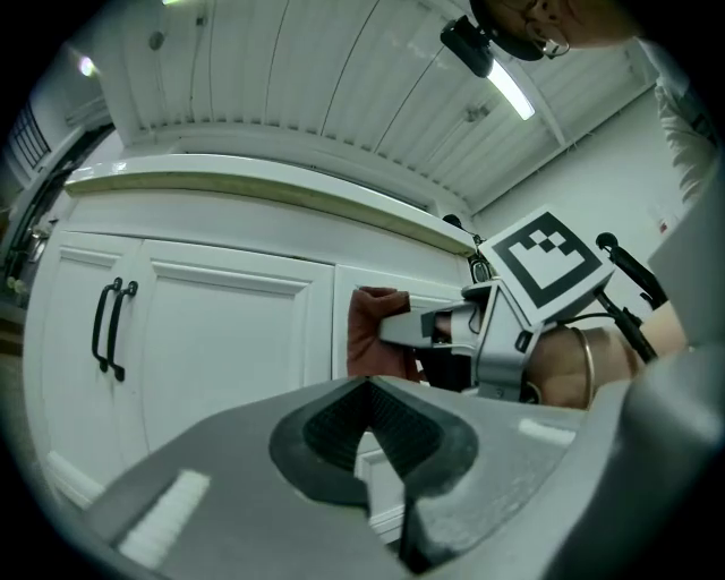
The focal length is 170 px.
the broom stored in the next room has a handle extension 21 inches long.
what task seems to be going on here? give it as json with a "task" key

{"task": "holding a reddish-brown cloth up against the front of a white cabinet with a gripper, maybe to wipe it"}

Less than 300 centimetres between the lens and the point at 387,162?

yes

Guess how far the cloth at 369,330 is from the lens.

It's roughly 17.1 centimetres from the lens.

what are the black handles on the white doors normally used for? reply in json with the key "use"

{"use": "pulling the cabinet doors open and shut"}

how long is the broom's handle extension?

the broom's handle extension is 21 inches long.

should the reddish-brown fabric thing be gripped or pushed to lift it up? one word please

gripped

